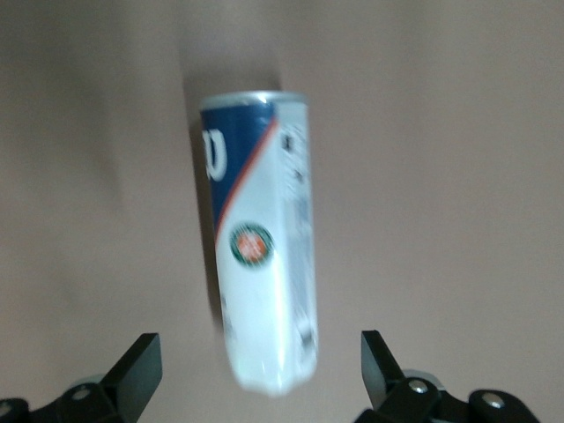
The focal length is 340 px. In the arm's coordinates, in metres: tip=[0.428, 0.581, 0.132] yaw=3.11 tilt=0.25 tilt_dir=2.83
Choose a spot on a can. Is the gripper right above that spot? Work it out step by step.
Can: pixel (259, 263)
Going straight down, the gripper lands at: (241, 279)
Offset right in the image: about 0.012 m
Offset up in the image: about 0.012 m
Image right, in the arm's axes = (cos(yaw), sin(yaw)) = (cos(3.11), sin(3.11)) = (-1.000, 0.032)
Image up, in the arm's axes = (-sin(yaw), cos(yaw)) = (-0.032, -1.000)
Move = offset right * image right + offset up * image up = 0.012 * (-1.000, 0.032) + 0.012 * (-0.032, -1.000) = (-0.012, -0.012) m
New position = tip + move = (0.428, 0.581) + (-0.012, -0.012) = (0.416, 0.569) m
Length of the move = sqrt((-0.012)^2 + (-0.012)^2) = 0.017 m
Lined up (within 0.02 m)? 0.017 < 0.02, so yes
